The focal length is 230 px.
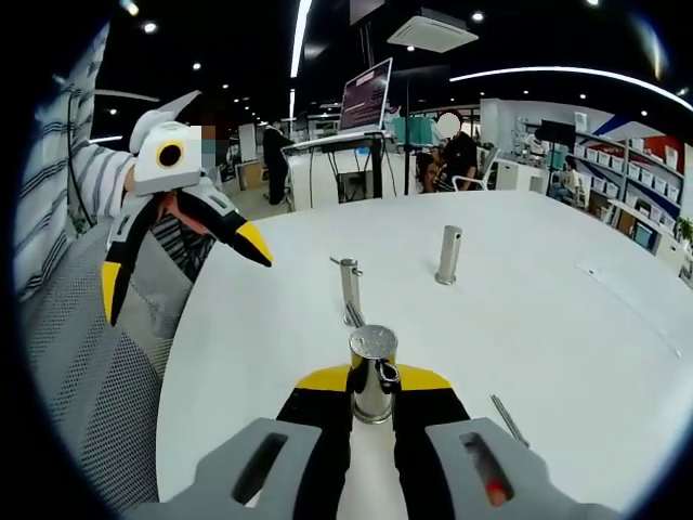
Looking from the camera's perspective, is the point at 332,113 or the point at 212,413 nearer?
the point at 212,413

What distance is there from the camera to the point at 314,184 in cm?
189.7

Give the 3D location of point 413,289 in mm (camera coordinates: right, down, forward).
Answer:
(57, 27, 245)

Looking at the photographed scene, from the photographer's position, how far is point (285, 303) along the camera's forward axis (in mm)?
233

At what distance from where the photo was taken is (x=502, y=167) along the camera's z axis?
2.641 m

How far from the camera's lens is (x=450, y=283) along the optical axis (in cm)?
24.8

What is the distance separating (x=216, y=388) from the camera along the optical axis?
13.8cm

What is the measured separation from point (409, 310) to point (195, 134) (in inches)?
10.62

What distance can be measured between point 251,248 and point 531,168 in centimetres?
377.1

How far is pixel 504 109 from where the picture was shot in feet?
12.759

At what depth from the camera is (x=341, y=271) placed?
0.586 ft

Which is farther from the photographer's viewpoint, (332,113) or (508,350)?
(332,113)

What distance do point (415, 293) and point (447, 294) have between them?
0.036 metres

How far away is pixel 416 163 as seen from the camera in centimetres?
217.3

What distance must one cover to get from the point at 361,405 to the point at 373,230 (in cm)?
32.2

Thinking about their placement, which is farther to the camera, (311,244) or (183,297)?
(311,244)

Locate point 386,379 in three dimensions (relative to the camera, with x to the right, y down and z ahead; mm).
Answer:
(10, 46, 83)

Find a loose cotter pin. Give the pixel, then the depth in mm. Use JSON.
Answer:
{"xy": [507, 419], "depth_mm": 106}
